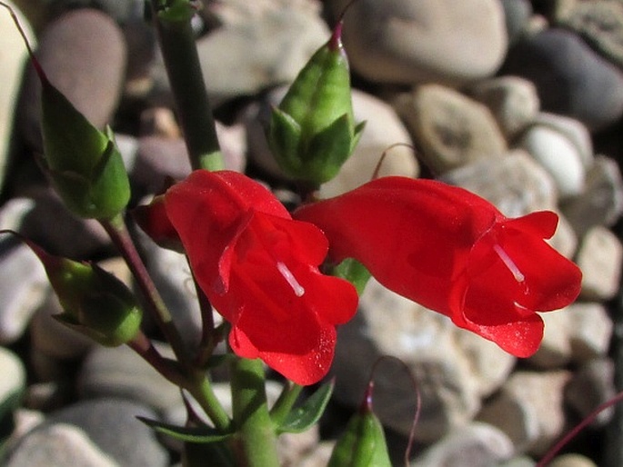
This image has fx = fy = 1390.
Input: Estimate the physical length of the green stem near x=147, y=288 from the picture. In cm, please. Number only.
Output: 1.4
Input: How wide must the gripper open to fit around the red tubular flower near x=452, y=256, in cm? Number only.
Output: 0.9
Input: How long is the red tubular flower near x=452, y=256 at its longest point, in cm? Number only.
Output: 2.2
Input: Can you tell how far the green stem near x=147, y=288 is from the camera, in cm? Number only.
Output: 11.8
